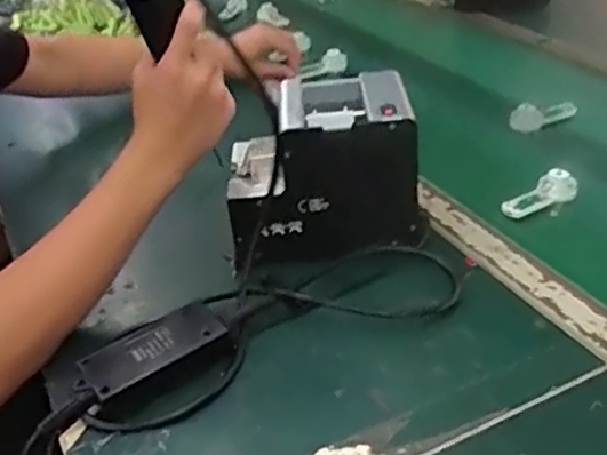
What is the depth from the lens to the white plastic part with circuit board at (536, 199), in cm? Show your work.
Edge pixels: (507, 217), (571, 173)
True size parallel to the image plane ≈ 8.2 cm
Size in the image = √((571 - 507)² + (217 - 173)²) = 78 px
Focal length ≈ 740 px
Distance from the camera = focal length × true size / size in the image = 740 × 8.2 / 78 = 77.8 cm
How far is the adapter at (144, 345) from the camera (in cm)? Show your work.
Edge pixels: (85, 384), (215, 313)
True size parallel to the image plane ≈ 12.0 cm
Size in the image = √((215 - 85)² + (384 - 313)²) = 148 px
Distance from the camera = focal length × true size / size in the image = 740 × 12.0 / 148 = 60.0 cm
